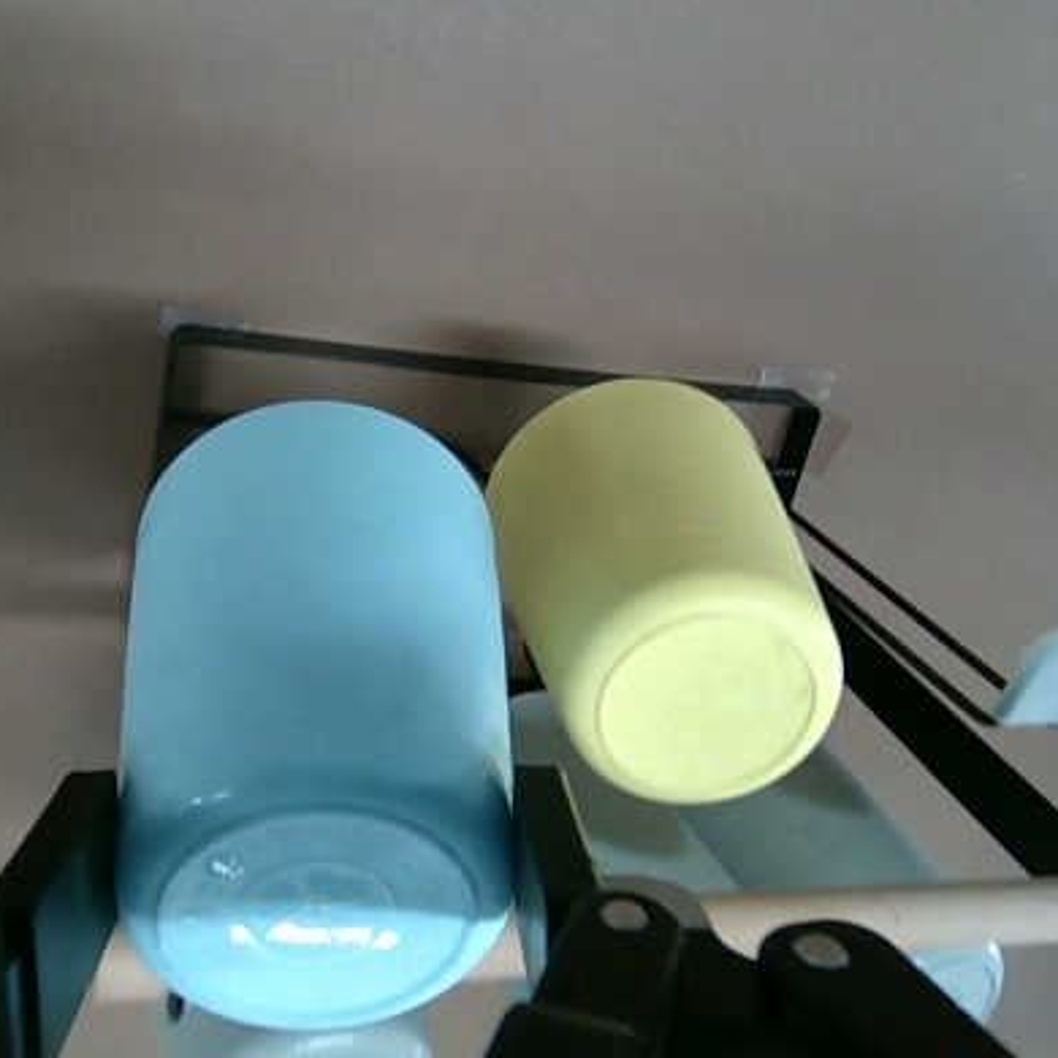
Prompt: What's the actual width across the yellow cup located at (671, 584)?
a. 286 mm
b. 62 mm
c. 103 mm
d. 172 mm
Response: b

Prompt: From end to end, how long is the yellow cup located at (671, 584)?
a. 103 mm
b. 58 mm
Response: a

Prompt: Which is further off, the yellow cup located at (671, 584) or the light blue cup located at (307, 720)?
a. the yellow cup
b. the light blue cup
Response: a

